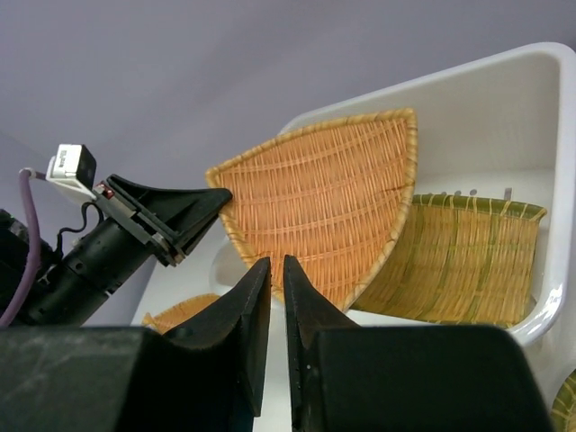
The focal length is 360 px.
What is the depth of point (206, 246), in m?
0.808
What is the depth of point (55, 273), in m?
0.315
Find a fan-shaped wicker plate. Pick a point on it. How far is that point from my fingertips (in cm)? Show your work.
Where the fingertips would meet: pixel (277, 264), depth ≈ 14.9 cm
Fan-shaped wicker plate: pixel (322, 193), depth ≈ 37.6 cm
Forward = object depth - fingertip depth = 37.6 - 14.9 = 22.7 cm
Right of the fingertips ≈ 4.0 cm
Down from the fingertips ≈ -4.6 cm
Distance = √(forward² + right² + down²) = √(22.7² + 4.0² + (-4.6)²) = 23.5 cm
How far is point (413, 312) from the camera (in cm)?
37.6
